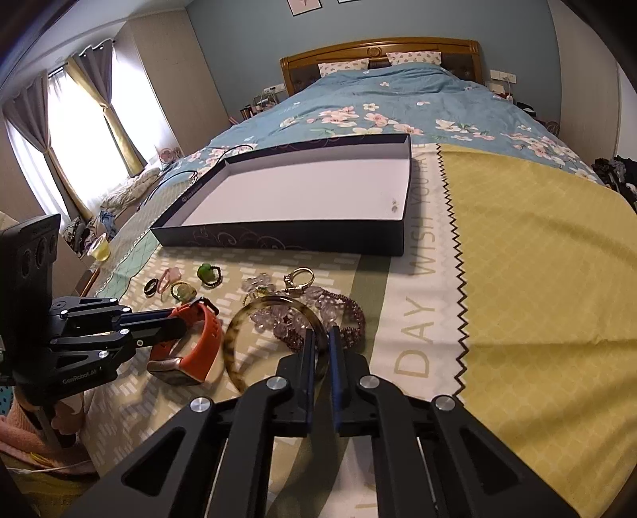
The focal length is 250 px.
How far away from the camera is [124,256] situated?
0.31 meters

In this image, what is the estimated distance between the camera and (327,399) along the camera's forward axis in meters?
0.12

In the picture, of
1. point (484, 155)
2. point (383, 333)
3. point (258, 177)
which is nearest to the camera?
point (383, 333)

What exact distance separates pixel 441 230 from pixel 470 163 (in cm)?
13.5

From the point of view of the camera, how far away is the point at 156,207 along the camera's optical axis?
40.5 centimetres

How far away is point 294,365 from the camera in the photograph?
9.1 cm

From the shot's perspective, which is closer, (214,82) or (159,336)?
(159,336)

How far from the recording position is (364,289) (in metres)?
0.16

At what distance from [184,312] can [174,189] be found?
413 millimetres

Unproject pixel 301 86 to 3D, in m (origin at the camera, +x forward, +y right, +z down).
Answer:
(1.805, -0.178, -1.798)

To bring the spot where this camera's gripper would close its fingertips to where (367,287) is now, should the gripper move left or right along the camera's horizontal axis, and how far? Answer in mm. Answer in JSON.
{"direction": "right", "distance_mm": 30}

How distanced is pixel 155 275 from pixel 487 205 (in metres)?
0.36

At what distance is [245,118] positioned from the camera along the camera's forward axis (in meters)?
2.05

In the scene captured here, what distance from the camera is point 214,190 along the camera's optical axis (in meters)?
0.35

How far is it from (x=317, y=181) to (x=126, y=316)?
0.24 meters

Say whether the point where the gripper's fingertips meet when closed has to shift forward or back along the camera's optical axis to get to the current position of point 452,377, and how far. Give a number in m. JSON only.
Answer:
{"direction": "back", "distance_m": 0.025}

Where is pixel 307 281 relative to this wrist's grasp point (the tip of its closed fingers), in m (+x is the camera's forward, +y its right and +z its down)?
(0.046, -0.010, -0.033)

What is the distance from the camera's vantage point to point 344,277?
0.17 metres

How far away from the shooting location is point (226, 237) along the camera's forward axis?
21.6cm

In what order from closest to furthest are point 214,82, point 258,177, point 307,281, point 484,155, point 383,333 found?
1. point 383,333
2. point 307,281
3. point 484,155
4. point 258,177
5. point 214,82

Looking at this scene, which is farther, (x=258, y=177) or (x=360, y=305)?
(x=258, y=177)

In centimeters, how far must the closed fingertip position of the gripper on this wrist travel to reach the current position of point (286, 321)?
2.4

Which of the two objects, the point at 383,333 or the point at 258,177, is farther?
the point at 258,177

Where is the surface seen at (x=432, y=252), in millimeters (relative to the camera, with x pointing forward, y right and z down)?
(164, 82, -17)

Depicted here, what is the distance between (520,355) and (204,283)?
0.800ft

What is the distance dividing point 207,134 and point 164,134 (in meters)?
0.51

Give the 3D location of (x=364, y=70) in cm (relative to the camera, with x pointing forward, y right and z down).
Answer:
(140.0, 34.8, -161.7)
